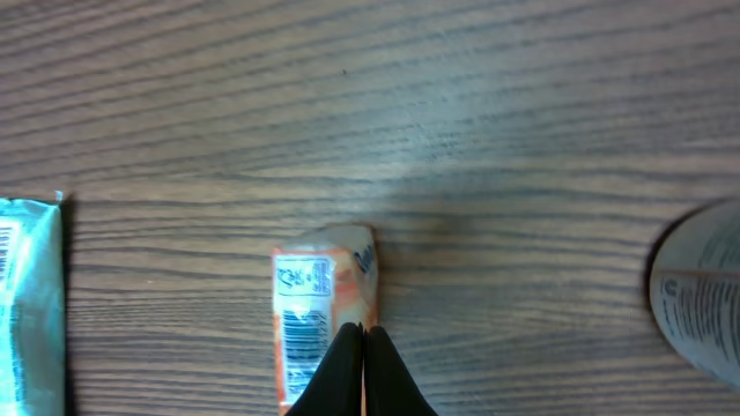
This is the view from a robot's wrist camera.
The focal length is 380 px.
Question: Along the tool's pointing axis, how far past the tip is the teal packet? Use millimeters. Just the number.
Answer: 59

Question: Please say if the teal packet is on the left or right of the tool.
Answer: left

